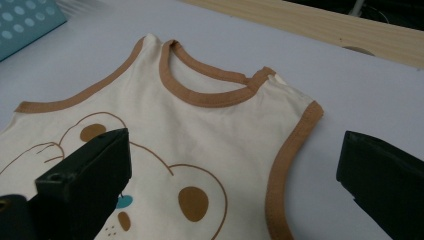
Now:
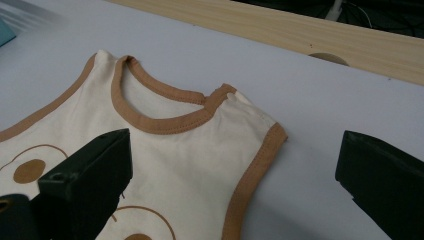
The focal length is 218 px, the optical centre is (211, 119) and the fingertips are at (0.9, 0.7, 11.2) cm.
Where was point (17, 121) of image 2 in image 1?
[78, 92]
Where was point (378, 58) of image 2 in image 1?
[406, 52]
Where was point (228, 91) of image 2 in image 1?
[269, 73]
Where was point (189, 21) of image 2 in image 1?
[226, 13]
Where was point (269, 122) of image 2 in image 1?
[307, 100]
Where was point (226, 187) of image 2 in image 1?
[268, 153]
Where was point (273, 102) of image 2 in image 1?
[309, 84]
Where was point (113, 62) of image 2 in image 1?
[160, 45]
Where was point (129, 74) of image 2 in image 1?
[174, 56]
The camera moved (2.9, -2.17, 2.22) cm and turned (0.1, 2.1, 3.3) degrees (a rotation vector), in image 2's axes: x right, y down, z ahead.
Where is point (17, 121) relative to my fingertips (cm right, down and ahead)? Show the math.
Match in image 1: (78, 92)
Lens distortion: small
Corrected for the turn = (78, 92) rotated by (-0.1, -2.1, -3.3) degrees = (65, 100)
Disparity in x = 65 - 17 = 48 px
Pixels from centre = 65 - 211 = -146 px
Depth = (focal length · move right - pixels from centre · move ahead) / disparity = (218 · 2.9 - (-146) · 2.22) / 48 = (632.2 - (-324.12)) / 48 = 956.32 / 48 = 19.9 cm
Right of the camera ≈ -17.9 cm
Down from the camera ≈ 0.1 cm
From the fingertips = (right, down, depth) - fingertips = (-17.9, 0.1, 19.9) - (0.9, 0.7, 11.2) = (-18.8, -0.6, 8.7) cm
Between the fingers? no
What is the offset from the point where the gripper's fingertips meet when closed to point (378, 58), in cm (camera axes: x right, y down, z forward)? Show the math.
Match in image 1: (406, 52)
Lens distortion: small
Corrected for the turn = (406, 52) rotated by (-0.1, -2.1, -3.3) degrees = (388, 44)
Disparity in y = 44 - 58 = -14 px
Pixels from centre = 44 - 119 = -75 px
Depth = (focal length · move down - pixels from centre · move ahead) / disparity = (218 · (-2.17) - (-75) · 2.22) / (-14) = (-473.06 - (-166.5)) / (-14) = -306.56 / (-14) = 21.9 cm
Right of the camera = (x - centre x) · depth / focal length = (378 - 211) · 21.9 / 218 = 16.8 cm
Down from the camera = (y - centre y) · depth / focal length = (58 - 119) · 21.9 / 218 = -6.1 cm
From the fingertips = (right, down, depth) - fingertips = (16.8, -6.1, 21.9) - (0.9, 0.7, 11.2) = (15.9, -6.8, 10.7) cm
Between the fingers? no
